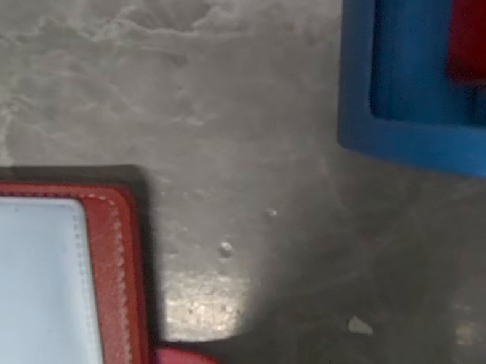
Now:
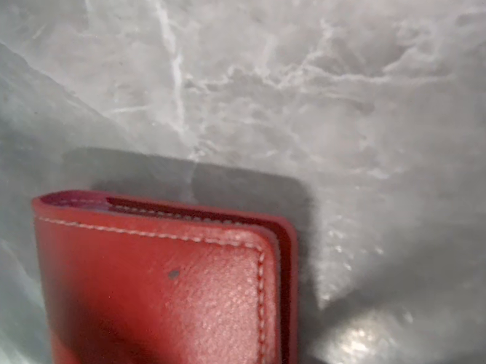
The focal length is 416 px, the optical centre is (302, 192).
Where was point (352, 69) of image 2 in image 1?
[164, 23]
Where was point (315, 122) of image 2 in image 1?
[134, 74]
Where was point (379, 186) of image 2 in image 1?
[197, 133]
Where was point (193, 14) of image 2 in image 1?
out of view
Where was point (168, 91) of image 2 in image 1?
out of view
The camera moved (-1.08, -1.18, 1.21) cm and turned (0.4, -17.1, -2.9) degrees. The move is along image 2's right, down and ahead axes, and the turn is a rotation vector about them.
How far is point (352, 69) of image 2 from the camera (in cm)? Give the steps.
In image 1: (164, 23)
Lens distortion: small, but non-square pixels can throw off triangulation
Depth by eye ≈ 8.6 cm
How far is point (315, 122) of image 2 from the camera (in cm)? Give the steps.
In image 1: (134, 74)
Lens distortion: small, but non-square pixels can throw off triangulation
Depth by eye ≈ 9.1 cm
